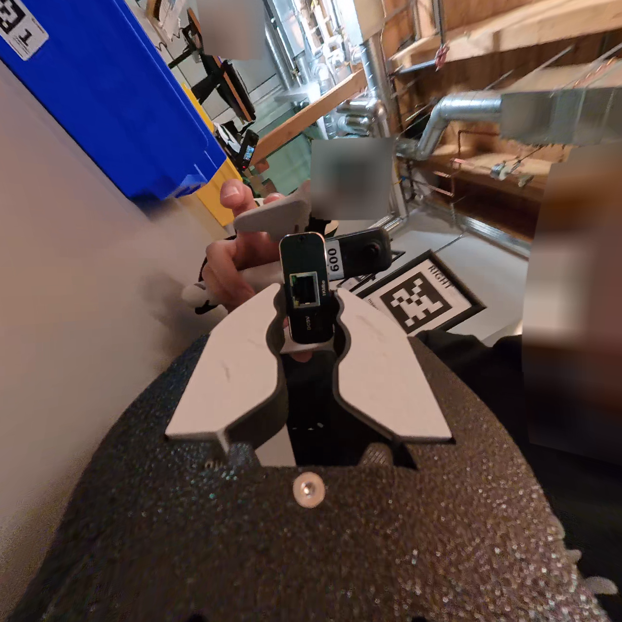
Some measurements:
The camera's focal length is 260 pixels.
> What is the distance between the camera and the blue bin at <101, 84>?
22.2 centimeters or so.
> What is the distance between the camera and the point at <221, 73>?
219.8 centimeters or so.
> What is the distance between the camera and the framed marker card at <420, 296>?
79.5 centimeters or so.
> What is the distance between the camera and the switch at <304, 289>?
12.5 centimeters or so.
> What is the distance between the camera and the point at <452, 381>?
7.6 centimeters or so.
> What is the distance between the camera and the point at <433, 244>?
368.4 centimeters or so.
